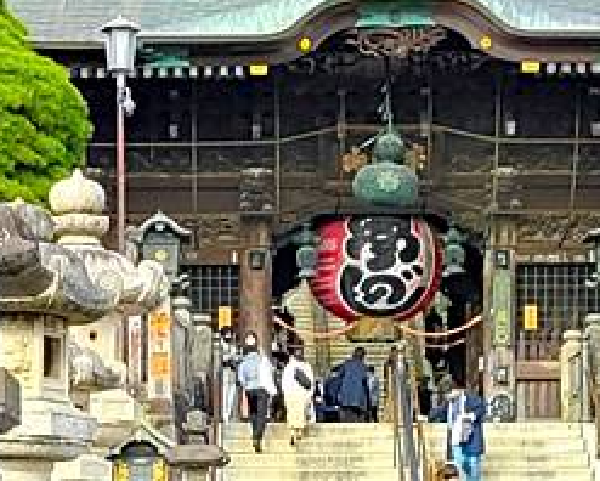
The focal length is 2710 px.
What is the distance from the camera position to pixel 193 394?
1229 inches

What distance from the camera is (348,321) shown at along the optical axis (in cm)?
3553

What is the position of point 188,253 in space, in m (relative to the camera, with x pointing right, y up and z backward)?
(-1.48, -0.18, -35.81)

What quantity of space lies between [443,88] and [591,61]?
8.89ft

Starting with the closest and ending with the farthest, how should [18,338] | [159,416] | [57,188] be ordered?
1. [18,338]
2. [57,188]
3. [159,416]

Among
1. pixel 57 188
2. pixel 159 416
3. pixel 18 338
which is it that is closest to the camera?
pixel 18 338

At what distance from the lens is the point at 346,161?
35.7 m

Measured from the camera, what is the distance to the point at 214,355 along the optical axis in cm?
3234

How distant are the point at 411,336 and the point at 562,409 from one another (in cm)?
467

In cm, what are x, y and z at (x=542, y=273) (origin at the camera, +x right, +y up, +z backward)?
(322, -43, -3603)

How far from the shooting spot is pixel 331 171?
35690 mm

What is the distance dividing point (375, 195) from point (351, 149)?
6.98ft

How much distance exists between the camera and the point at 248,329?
35.5m

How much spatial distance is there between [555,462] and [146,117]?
8.44 metres

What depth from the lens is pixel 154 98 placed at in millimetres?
35590

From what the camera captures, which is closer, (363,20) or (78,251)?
(78,251)

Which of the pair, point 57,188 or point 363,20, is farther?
point 363,20

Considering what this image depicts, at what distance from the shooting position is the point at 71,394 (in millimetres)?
14114

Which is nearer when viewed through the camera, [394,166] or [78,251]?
[78,251]

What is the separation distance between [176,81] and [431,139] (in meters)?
3.44

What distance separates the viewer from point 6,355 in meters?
12.3

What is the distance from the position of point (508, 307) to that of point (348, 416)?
2.79 metres

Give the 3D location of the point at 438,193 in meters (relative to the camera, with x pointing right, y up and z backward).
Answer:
(1.82, 0.62, -35.60)
